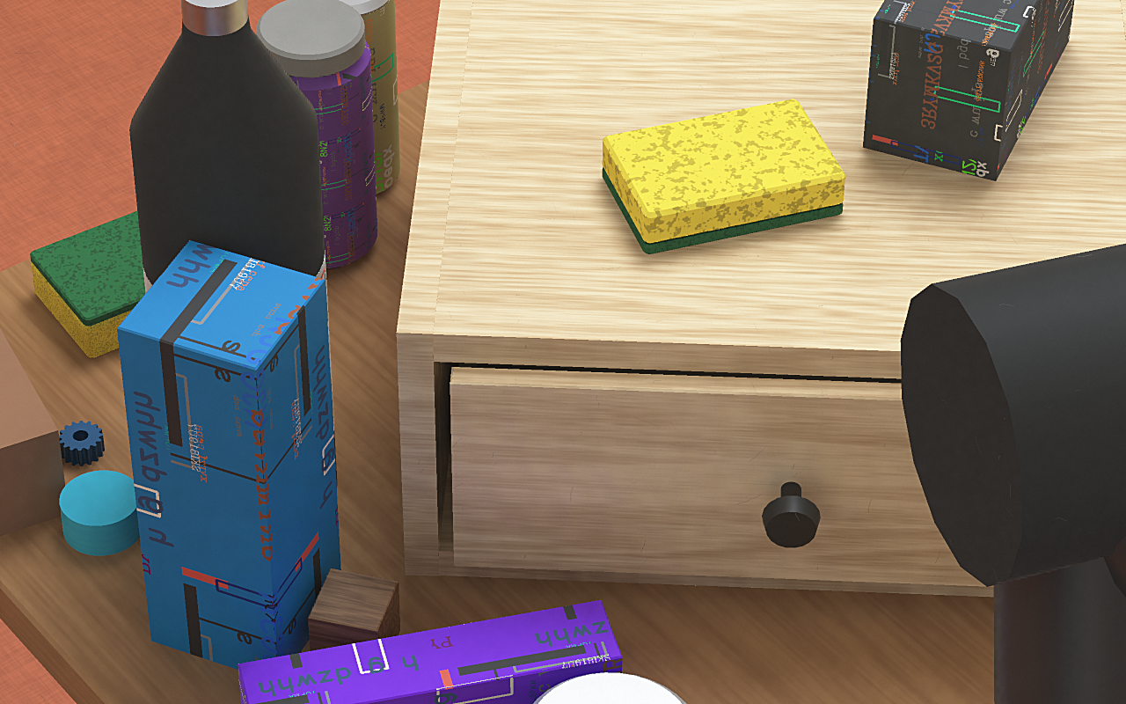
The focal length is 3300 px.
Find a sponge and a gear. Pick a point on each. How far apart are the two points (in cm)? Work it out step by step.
Sponge: at (722, 176), depth ≈ 159.4 cm
Gear: at (81, 443), depth ≈ 170.4 cm
Difference in the image plane ≈ 35.2 cm
Depth difference = 170.4 - 159.4 = 11.0 cm
Distance = sqrt(difference in the image plane^2 + depth difference^2) = sqrt(35.2^2 + 11.0^2) = 36.9 cm
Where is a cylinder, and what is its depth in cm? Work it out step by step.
Location: (99, 513)
Edges: (94, 471), (103, 555)
Apparent span = sqrt((103 - 94)^2 + (555 - 471)^2) = 84 px
True span ≈ 4.5 cm
Distance = focal length * true span / apparent span = 3300 * 4.5 / 84 = 176.8 cm
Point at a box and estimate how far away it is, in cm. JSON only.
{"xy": [960, 77], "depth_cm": 160.2}
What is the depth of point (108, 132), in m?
3.00
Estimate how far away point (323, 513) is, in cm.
158.5
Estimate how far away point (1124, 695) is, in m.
1.17
